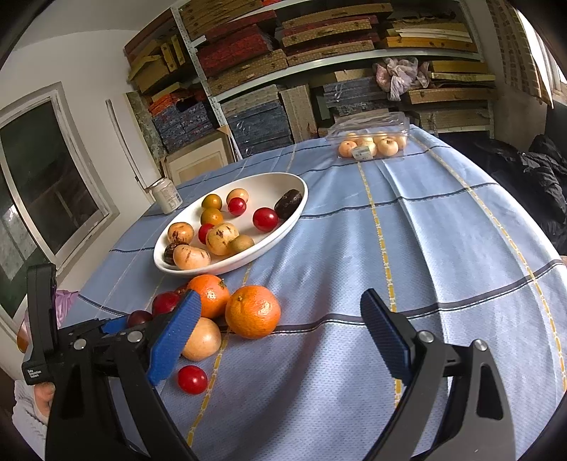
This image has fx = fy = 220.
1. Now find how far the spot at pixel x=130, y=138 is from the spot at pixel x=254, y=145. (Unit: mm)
976
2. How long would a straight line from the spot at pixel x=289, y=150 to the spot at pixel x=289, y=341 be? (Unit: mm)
527
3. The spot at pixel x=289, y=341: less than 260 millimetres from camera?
yes
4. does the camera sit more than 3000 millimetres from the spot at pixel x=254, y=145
no
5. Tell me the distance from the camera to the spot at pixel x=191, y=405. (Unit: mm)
133
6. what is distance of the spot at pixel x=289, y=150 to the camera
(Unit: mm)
582
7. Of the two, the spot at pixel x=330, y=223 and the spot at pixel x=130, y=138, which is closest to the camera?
spot at pixel x=330, y=223
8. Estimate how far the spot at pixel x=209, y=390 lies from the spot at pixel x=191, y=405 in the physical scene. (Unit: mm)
25
